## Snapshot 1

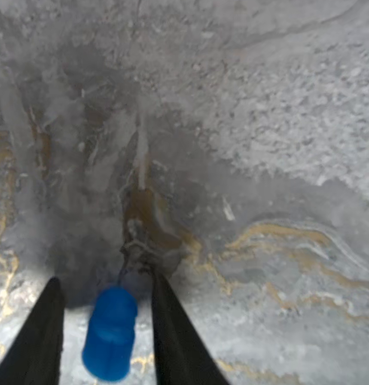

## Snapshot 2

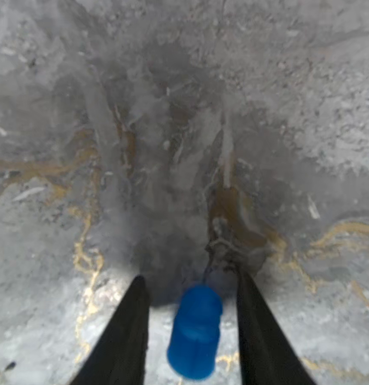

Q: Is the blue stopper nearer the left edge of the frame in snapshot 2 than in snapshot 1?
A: no
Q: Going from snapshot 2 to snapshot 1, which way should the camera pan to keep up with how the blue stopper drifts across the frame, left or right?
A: left
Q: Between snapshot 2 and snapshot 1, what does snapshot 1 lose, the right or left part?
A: left
